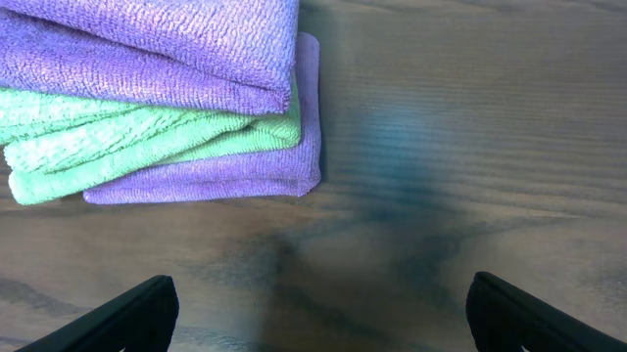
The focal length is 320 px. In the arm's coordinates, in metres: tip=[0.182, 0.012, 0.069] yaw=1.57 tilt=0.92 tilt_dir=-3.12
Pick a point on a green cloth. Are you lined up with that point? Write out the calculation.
Green cloth: at (83, 140)
Spot straight below the gripper: (317, 308)
Offset right in the picture: about -0.111 m
Offset up in the picture: about 0.070 m
Picture right, in the arm's axes = (cos(yaw), sin(yaw)) = (cos(1.57), sin(1.57)) = (0.001, 1.000)
Picture up, in the arm's axes = (-sin(yaw), cos(yaw)) = (-1.000, 0.001)
Move = offset right * picture right + offset up * picture up = -0.111 * (0.001, 1.000) + 0.070 * (-1.000, 0.001) = (-0.070, -0.111) m
Goal = tip + move = (0.182, 0.012) + (-0.070, -0.111) = (0.112, -0.099) m
Distance to move = sqrt((-0.070)^2 + (-0.111)^2) = 0.131 m
Lined up (within 0.02 m)? 0.131 >= 0.02, so no
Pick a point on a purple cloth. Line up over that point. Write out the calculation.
Purple cloth: at (277, 172)
Spot straight below the gripper: (317, 308)
Offset right in the picture: about -0.022 m
Offset up in the picture: about 0.069 m
Picture right, in the arm's axes = (cos(yaw), sin(yaw)) = (cos(1.57), sin(1.57)) = (0.001, 1.000)
Picture up, in the arm's axes = (-sin(yaw), cos(yaw)) = (-1.000, 0.001)
Move = offset right * picture right + offset up * picture up = -0.022 * (0.001, 1.000) + 0.069 * (-1.000, 0.001) = (-0.069, -0.022) m
Goal = tip + move = (0.182, 0.012) + (-0.069, -0.022) = (0.113, -0.010) m
Distance to move = sqrt((-0.069)^2 + (-0.022)^2) = 0.072 m
Already lined up (within 0.02 m)? 0.072 >= 0.02, so no
